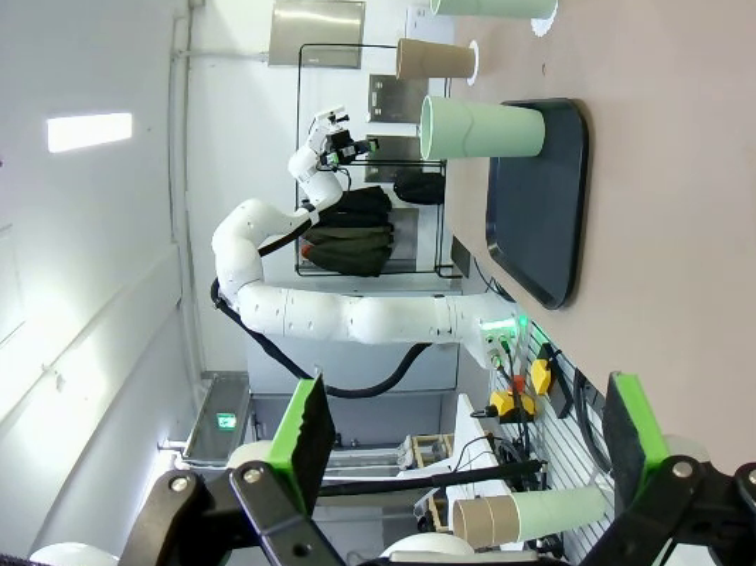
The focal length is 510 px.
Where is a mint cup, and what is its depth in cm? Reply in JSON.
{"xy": [459, 129], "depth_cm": 63.4}
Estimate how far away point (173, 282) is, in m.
3.80
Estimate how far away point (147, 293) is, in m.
3.24
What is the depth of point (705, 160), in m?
0.37
